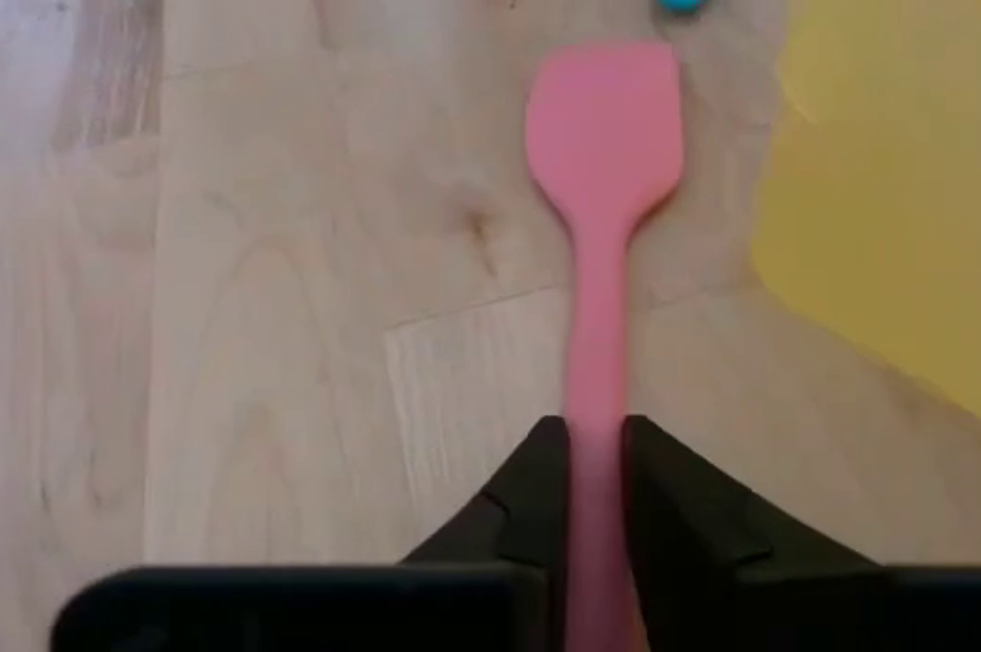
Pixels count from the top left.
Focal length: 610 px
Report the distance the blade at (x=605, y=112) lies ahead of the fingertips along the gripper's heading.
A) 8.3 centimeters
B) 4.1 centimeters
B) 4.1 centimeters
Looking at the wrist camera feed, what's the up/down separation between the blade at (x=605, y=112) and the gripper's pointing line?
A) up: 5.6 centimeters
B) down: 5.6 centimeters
A) up: 5.6 centimeters
